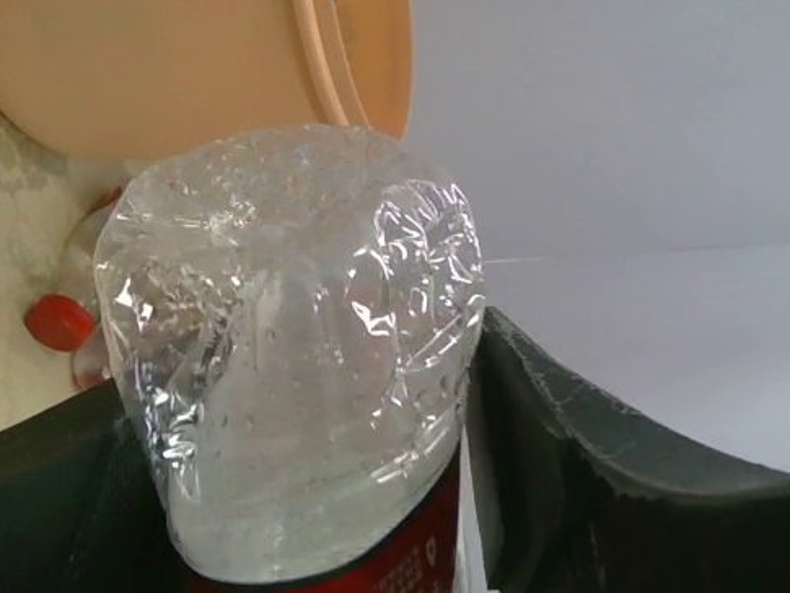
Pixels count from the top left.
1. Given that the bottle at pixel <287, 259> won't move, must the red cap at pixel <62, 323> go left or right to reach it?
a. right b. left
a.
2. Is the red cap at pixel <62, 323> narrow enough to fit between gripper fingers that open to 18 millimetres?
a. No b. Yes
a.
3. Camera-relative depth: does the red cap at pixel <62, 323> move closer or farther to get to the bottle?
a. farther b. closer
b.
